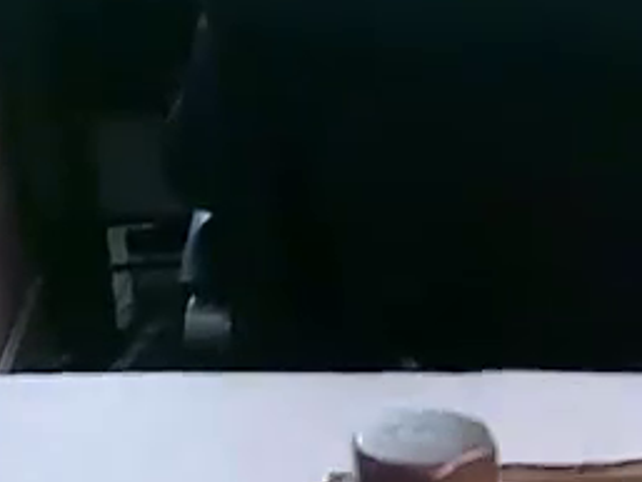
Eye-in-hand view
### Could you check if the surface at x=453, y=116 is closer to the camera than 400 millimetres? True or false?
false

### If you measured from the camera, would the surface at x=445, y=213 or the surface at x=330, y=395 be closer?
The surface at x=330, y=395 sits closer.

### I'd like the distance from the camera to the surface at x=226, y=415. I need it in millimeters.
That's 448 millimetres.

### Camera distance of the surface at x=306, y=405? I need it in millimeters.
It's about 455 millimetres away.

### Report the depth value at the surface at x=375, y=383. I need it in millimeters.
That's 470 millimetres.

